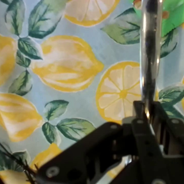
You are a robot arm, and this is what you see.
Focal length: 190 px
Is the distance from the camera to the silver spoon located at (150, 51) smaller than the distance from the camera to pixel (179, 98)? yes
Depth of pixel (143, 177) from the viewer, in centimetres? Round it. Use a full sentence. The distance from the camera to pixel (143, 177) is 7 centimetres.
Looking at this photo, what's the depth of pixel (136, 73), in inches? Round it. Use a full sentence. From the lens, pixel (136, 73) is about 8 inches away.
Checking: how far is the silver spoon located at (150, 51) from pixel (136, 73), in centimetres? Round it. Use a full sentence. The silver spoon located at (150, 51) and pixel (136, 73) are 6 centimetres apart.
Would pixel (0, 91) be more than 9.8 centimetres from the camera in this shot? yes
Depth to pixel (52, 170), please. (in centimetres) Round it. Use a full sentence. The z-distance from the camera to pixel (52, 170) is 9 centimetres.
